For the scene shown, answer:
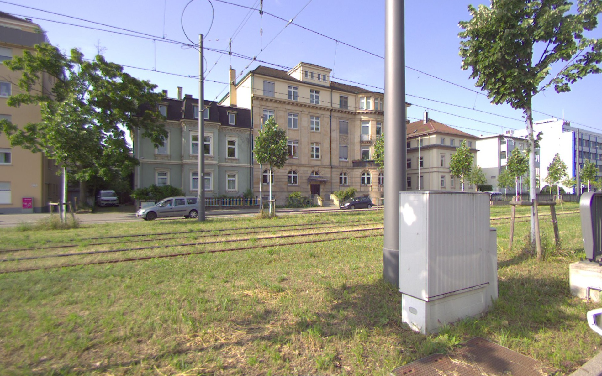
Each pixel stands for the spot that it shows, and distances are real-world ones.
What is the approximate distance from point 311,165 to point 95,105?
84.2ft

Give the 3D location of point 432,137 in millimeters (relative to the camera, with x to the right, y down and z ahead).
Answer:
(23781, -9366, 56903)

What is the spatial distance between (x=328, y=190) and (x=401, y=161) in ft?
131

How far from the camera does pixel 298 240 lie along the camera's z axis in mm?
8942

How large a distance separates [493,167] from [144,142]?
223 ft

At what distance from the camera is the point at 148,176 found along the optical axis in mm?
33040

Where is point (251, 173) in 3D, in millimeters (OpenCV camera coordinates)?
(-6473, -2095, 38832)

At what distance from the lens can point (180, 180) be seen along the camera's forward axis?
34.6m

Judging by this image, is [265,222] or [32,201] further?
[32,201]

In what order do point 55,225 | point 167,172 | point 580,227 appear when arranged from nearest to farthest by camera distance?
point 580,227 < point 55,225 < point 167,172

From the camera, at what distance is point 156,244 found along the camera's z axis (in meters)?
8.53

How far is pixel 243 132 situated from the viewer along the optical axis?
38.4m

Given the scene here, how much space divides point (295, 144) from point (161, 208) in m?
23.9

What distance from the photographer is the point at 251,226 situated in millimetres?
12886

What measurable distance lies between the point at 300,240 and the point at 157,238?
4300 mm

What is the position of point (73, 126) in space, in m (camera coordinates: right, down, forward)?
(-10.10, -2.68, 13.59)

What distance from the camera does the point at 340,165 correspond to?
45.8 metres

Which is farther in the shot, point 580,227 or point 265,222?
point 265,222

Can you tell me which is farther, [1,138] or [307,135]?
[307,135]

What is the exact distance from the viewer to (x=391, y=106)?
190 inches

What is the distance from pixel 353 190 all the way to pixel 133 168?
29117mm

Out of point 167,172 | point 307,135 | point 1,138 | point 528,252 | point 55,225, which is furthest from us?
point 307,135

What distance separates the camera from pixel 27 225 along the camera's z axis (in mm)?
13006
